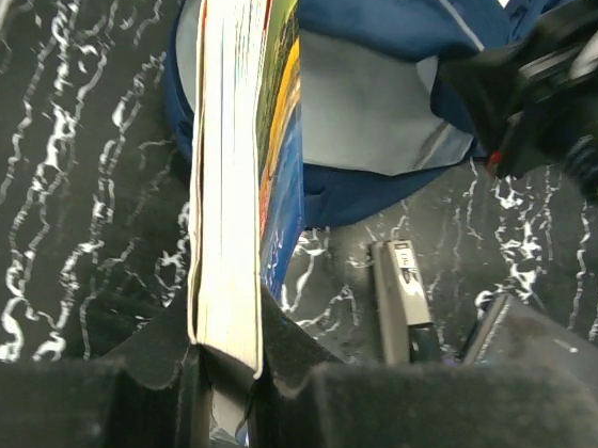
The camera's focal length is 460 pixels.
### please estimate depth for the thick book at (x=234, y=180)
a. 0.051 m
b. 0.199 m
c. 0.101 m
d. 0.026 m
c. 0.101 m

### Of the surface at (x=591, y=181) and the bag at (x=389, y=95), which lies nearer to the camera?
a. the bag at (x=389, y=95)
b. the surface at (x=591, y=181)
b. the surface at (x=591, y=181)

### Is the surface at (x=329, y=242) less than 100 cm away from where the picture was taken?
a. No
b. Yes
b. Yes

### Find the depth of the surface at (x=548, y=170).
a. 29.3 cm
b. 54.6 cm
b. 54.6 cm

